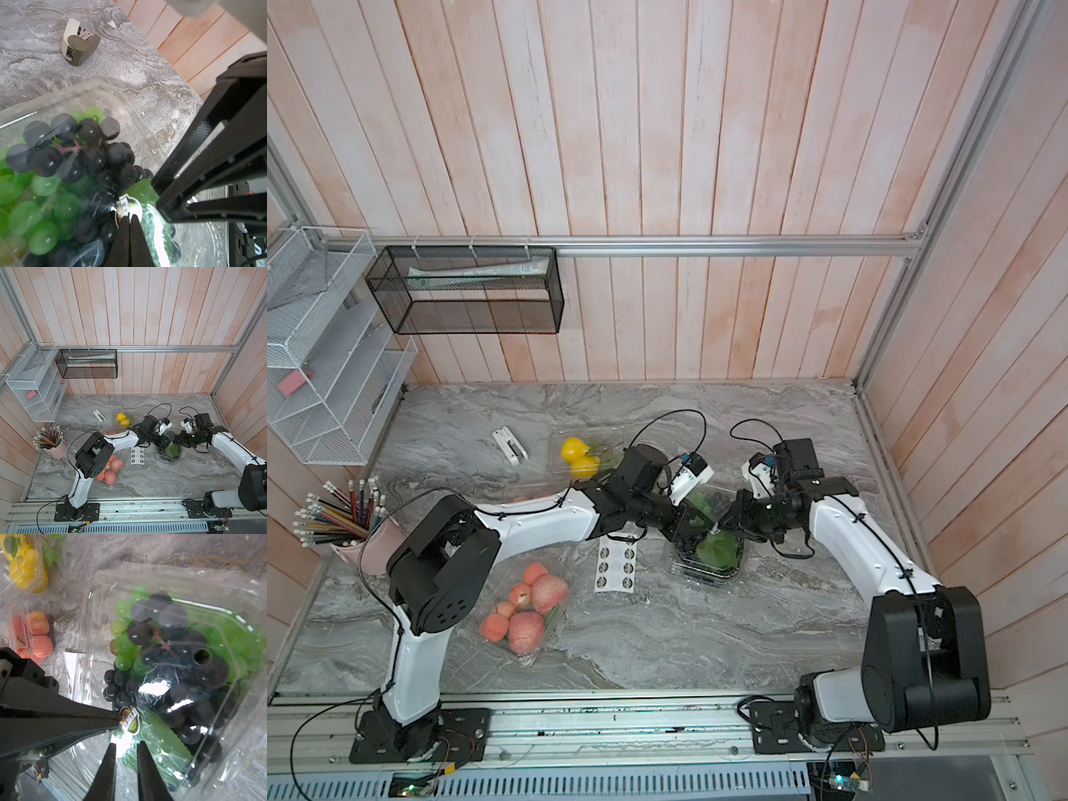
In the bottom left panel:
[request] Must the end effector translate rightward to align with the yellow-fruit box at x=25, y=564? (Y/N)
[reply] N
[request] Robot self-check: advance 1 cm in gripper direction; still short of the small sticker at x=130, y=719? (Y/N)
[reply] Y
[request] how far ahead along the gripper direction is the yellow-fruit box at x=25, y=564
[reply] 23.1 cm
